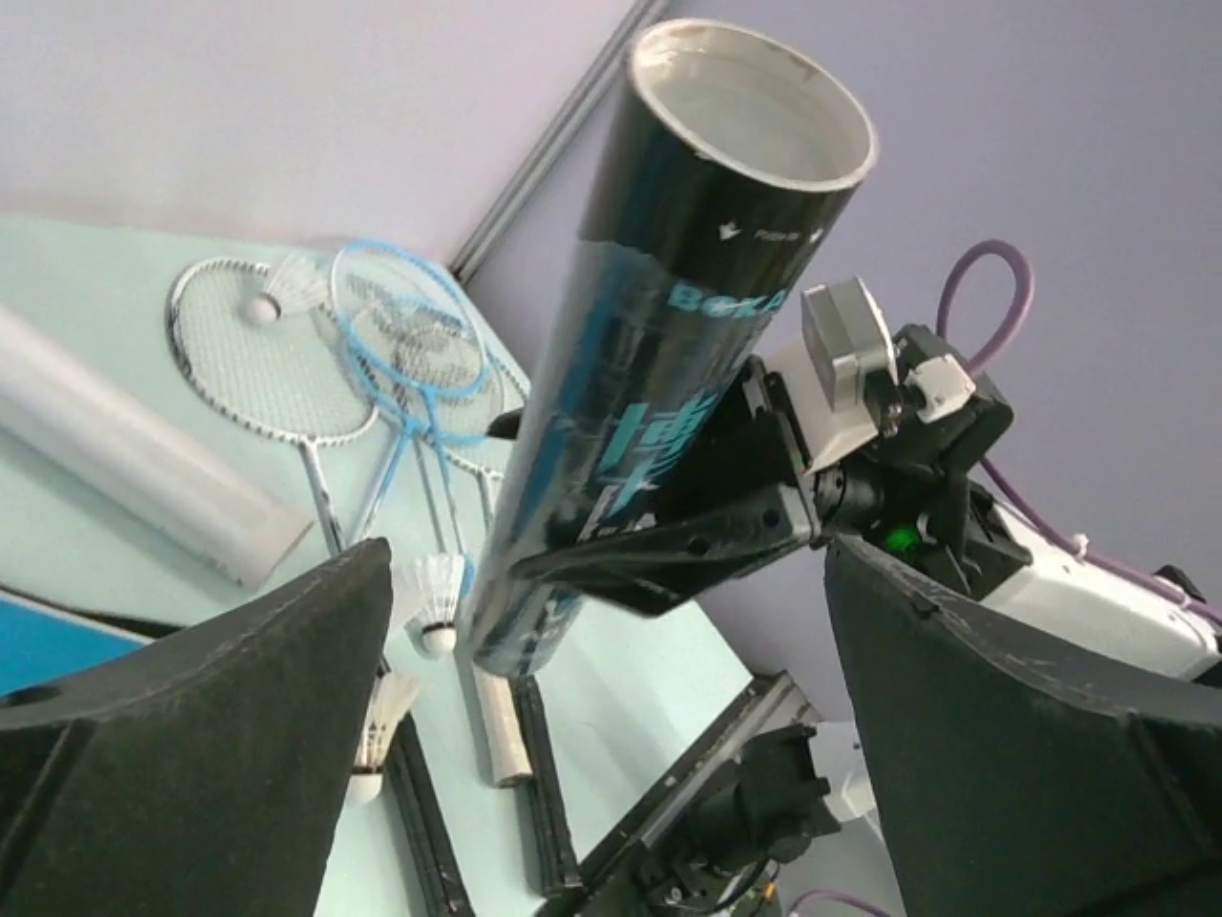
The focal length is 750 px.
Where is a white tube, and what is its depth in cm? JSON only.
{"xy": [73, 415], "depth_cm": 48.8}
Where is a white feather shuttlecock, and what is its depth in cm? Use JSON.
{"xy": [430, 583], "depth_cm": 60.7}
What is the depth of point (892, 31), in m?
0.782
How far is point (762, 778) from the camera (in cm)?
60.6
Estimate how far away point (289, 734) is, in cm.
10.1
